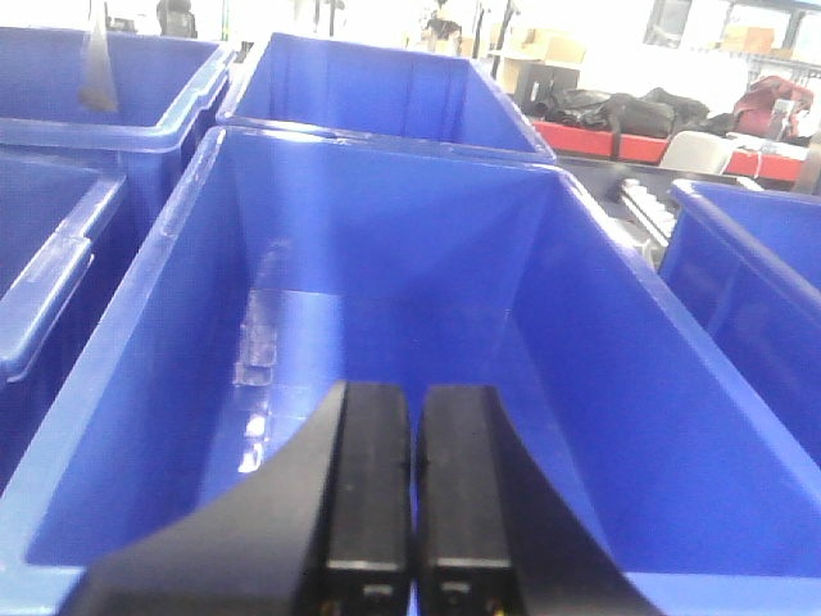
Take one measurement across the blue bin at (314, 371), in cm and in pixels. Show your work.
True size ≈ 35.0 cm
Endpoints: (74, 371), (737, 372)
Size in pixels = √((737 − 74)² + (372 − 371)²) = 663 px
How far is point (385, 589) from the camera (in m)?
0.078
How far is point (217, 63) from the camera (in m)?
0.688
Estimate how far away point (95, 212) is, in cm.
42.6
